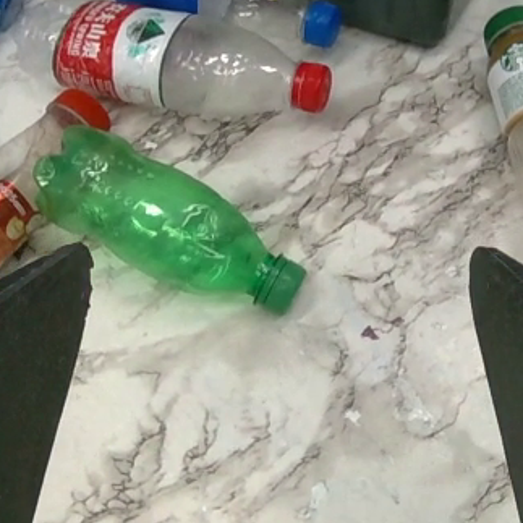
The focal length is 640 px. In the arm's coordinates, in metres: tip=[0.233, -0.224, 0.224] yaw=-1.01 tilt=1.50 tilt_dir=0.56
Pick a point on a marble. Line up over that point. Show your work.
Marble: at (323, 433)
Spot straight below the gripper: (313, 460)
Offset right in the picture ≈ 0.006 m
Offset up in the picture ≈ 0.013 m
Picture right, in the arm's axes = (cos(yaw), sin(yaw)) = (cos(-1.01), sin(-1.01)) = (0.532, -0.847)
Picture up, in the arm's axes = (-sin(yaw), cos(yaw)) = (0.847, 0.532)
Move = offset right × picture right + offset up × picture up = 0.006 × (0.532, -0.847) + 0.013 × (0.847, 0.532) = (0.014, 0.002) m
Goal = tip + move = (0.233, -0.224) + (0.014, 0.002) = (0.247, -0.222) m
Distance to move = √(0.014² + 0.002²) = 0.014 m
Lined up before the move (within 0.02 m)? 0.014 < 0.02, so yes
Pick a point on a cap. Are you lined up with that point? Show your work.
Cap: at (311, 85)
Spot straight below the gripper: (313, 460)
Offset right in the picture ≈ 0.003 m
Offset up in the picture ≈ 0.210 m
Picture right, in the arm's axes = (cos(yaw), sin(yaw)) = (cos(-1.01), sin(-1.01)) = (0.532, -0.847)
Picture up, in the arm's axes = (-sin(yaw), cos(yaw)) = (0.847, 0.532)
Move = offset right × picture right + offset up × picture up = 0.003 × (0.532, -0.847) + 0.210 × (0.847, 0.532) = (0.179, 0.109) m
Goal = tip + move = (0.233, -0.224) + (0.179, 0.109) = (0.412, -0.115) m
Distance to move = √(0.179² + 0.109²) = 0.210 m
Lined up (within 0.02 m)? 0.210 ≥ 0.02, so no
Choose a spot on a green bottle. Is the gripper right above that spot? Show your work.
Green bottle: at (157, 217)
Spot straight below the gripper: (313, 460)
Offset right in the picture ≈ -0.080 m
Offset up in the picture ≈ 0.110 m
Picture right, in the arm's axes = (cos(yaw), sin(yaw)) = (cos(-1.01), sin(-1.01)) = (0.532, -0.847)
Picture up, in the arm's axes = (-sin(yaw), cos(yaw)) = (0.847, 0.532)
Move = offset right × picture right + offset up × picture up = -0.080 × (0.532, -0.847) + 0.110 × (0.847, 0.532) = (0.051, 0.126) m
Goal = tip + move = (0.233, -0.224) + (0.051, 0.126) = (0.284, -0.098) m
Distance to move = √(0.051² + 0.126²) = 0.136 m
Lined up (within 0.02 m)? 0.136 ≥ 0.02, so no
